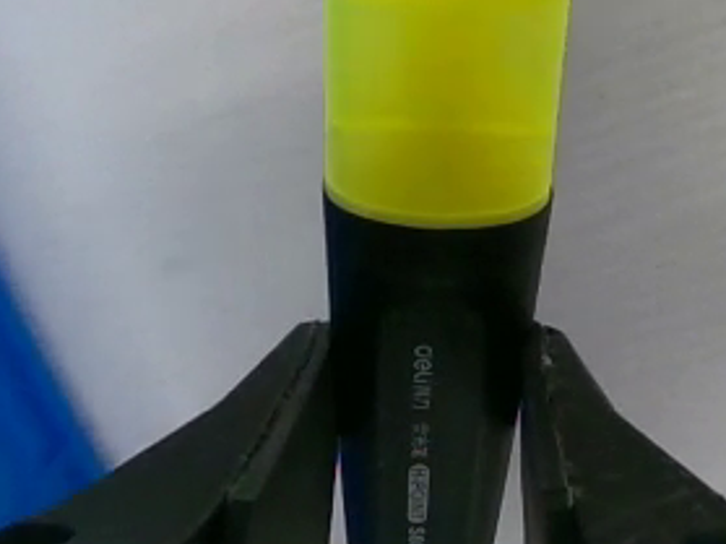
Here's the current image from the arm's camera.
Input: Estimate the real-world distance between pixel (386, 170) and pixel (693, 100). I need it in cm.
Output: 8.7
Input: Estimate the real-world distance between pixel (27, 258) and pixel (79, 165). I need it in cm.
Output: 2.6
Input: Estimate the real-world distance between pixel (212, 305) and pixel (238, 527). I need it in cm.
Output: 13.9
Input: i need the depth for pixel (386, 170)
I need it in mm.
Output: 121
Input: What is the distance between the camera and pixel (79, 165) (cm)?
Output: 20.4
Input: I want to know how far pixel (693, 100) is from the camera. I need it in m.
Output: 0.182
